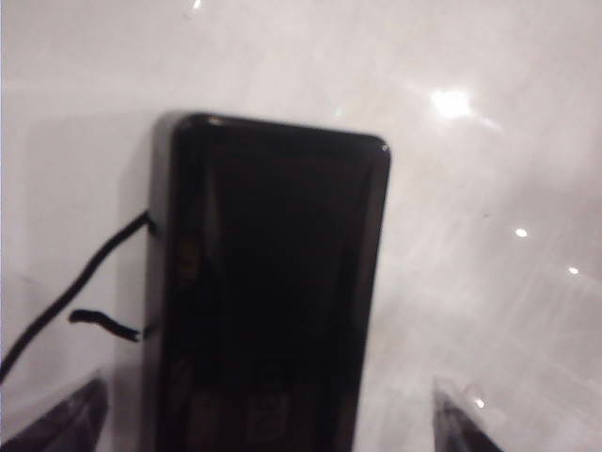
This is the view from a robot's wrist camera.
Q1. Per the end effector's camera, does it need to go up or down to point at the black magnetic whiteboard eraser at <267, 286>?
A1. Direction: up.

Q2. Depth to the black magnetic whiteboard eraser at <267, 286>, please.
A2. 0.106 m.

